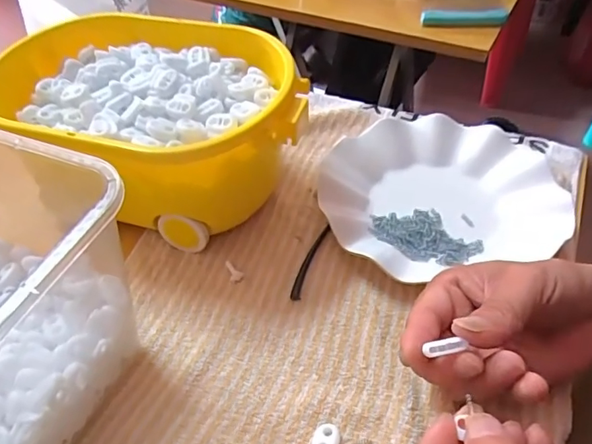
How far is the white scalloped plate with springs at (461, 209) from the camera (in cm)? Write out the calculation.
Endpoints: (317, 201), (575, 201)
Real span ≈ 20.9 cm
Span in the image = 575 − 317 = 258 px
Focal length ≈ 480 px
Depth = focal length × real span / span in the image = 480 × 20.9 / 258 = 38.9 cm
